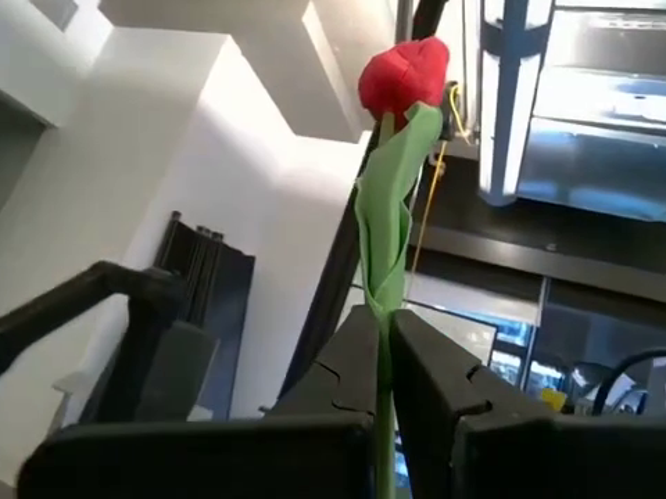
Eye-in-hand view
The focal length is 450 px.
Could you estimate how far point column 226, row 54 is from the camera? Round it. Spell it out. three hundred eighteen centimetres
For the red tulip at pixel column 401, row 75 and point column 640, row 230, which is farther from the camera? point column 640, row 230
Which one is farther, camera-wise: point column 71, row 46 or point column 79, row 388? point column 71, row 46
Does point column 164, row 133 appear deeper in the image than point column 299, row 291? no
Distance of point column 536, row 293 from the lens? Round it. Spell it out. three hundred twenty-nine centimetres
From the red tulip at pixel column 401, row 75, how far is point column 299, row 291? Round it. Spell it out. three hundred thirty-six centimetres
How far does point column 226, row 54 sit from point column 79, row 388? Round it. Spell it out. two hundred thirty-one centimetres
